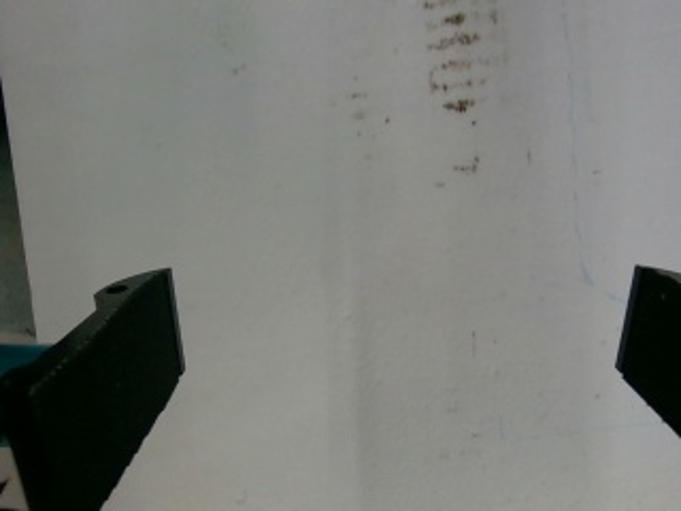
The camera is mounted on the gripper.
From the camera's viewpoint, the closer of the point at column 135, row 356 and the point at column 198, row 196 is the point at column 135, row 356.
From the camera's viewpoint, the closer of the point at column 52, row 50 and the point at column 650, row 388 is the point at column 650, row 388.
The estimated depth of the point at column 607, row 411 from the camera is 10.4 inches.
By my estimate, the point at column 528, row 273 is 10.1 inches from the camera.
